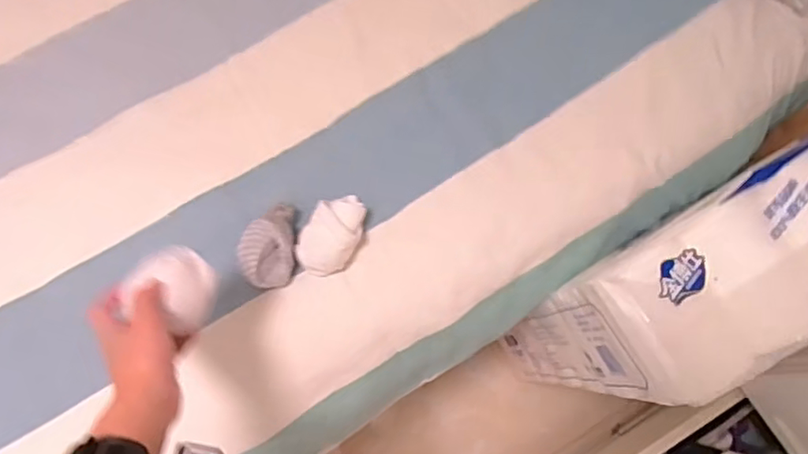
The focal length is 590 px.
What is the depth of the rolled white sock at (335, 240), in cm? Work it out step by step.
Endpoints: (355, 195), (310, 272)
Actual size ≈ 10.1 cm
Size in pixels = √((355 − 310)² + (272 − 195)²) = 89 px
Depth = focal length × actual size / size in pixels = 590 × 10.1 / 89 = 67.0 cm
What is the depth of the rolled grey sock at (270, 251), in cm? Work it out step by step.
Endpoints: (276, 205), (275, 288)
Actual size ≈ 9.3 cm
Size in pixels = √((276 − 275)² + (288 − 205)²) = 83 px
Depth = focal length × actual size / size in pixels = 590 × 9.3 / 83 = 66.1 cm
